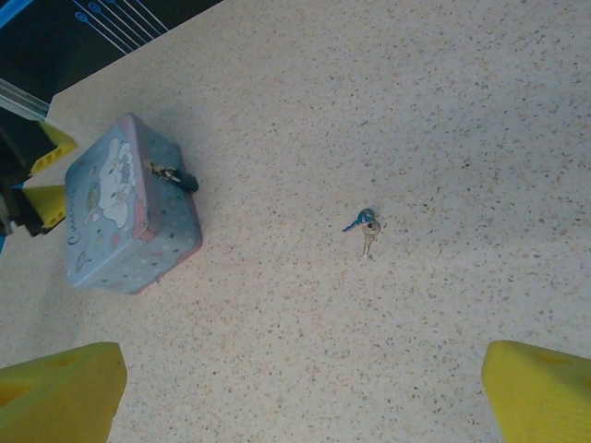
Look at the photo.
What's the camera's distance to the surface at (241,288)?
35.0 centimetres
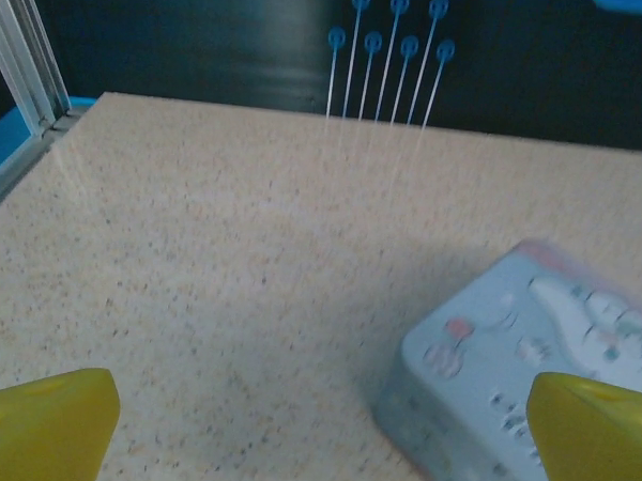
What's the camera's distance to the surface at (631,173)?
44.7 centimetres
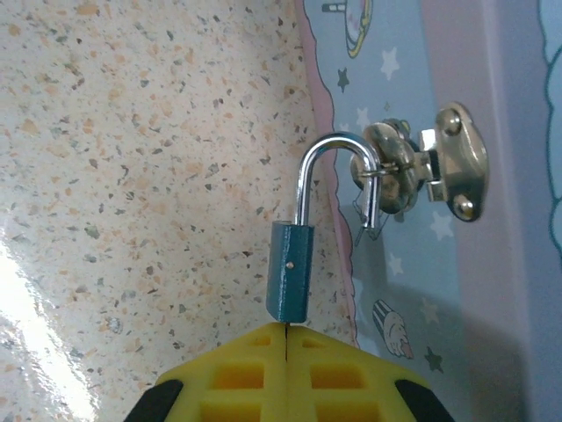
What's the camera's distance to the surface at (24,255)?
9.9 centimetres
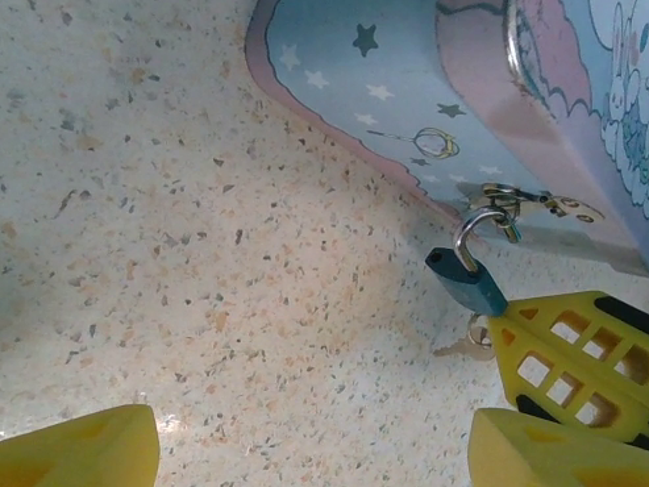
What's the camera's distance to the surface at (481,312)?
19.6 centimetres
